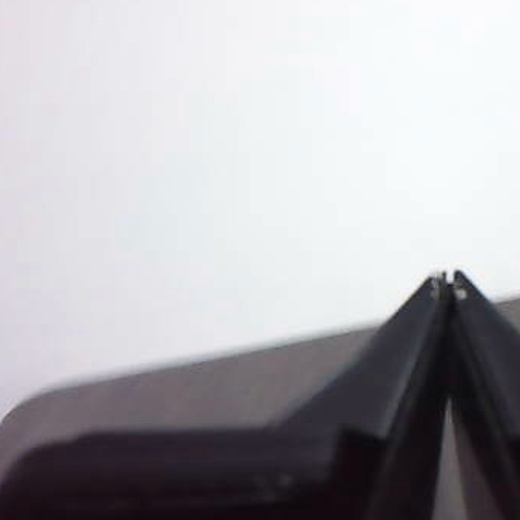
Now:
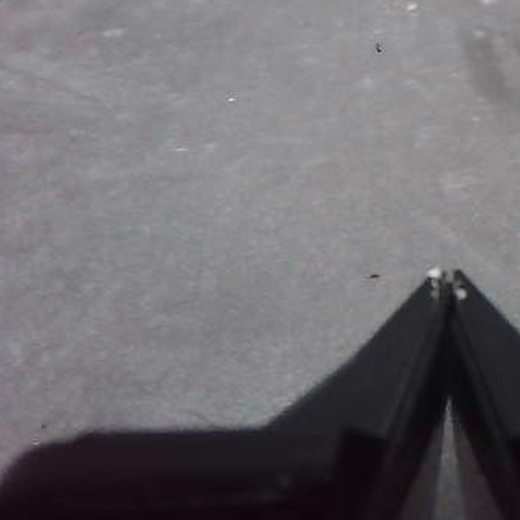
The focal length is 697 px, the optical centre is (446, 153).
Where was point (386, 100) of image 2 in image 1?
out of view
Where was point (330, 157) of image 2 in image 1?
out of view
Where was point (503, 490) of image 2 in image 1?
on the gripper
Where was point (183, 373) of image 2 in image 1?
out of view
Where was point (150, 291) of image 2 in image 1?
out of view
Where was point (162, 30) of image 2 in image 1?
hidden
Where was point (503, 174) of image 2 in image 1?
out of view
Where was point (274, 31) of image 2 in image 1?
hidden
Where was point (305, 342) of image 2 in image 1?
out of view
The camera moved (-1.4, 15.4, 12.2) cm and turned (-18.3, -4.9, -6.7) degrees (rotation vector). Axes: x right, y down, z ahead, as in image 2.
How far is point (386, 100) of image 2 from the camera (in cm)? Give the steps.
Match in image 1: out of view, so can't triangulate
Estimated depth ≈ 44.1 cm
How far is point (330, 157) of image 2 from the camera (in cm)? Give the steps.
Match in image 1: out of view, so can't triangulate
Estimated depth ≈ 38.9 cm
